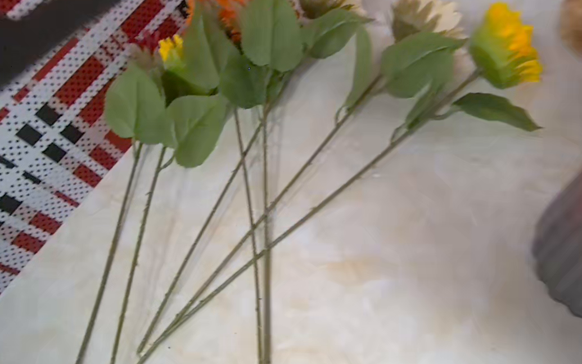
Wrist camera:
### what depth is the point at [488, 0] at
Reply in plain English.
18.0 inches, roughly.

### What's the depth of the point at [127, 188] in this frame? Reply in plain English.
19.8 inches, roughly.

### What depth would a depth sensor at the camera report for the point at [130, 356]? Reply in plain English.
Approximately 15.2 inches.

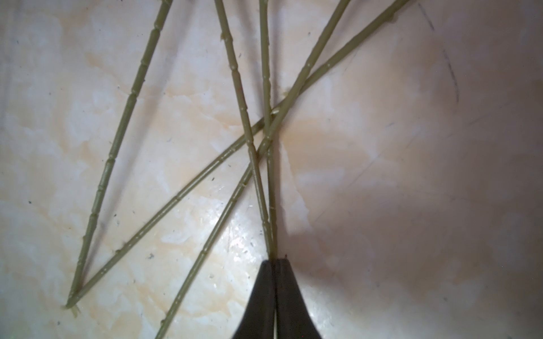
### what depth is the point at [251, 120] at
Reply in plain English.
4.2 inches, roughly.

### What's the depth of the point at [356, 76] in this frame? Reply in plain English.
3.8 inches, roughly.

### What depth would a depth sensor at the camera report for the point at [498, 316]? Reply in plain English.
Approximately 3.5 inches.

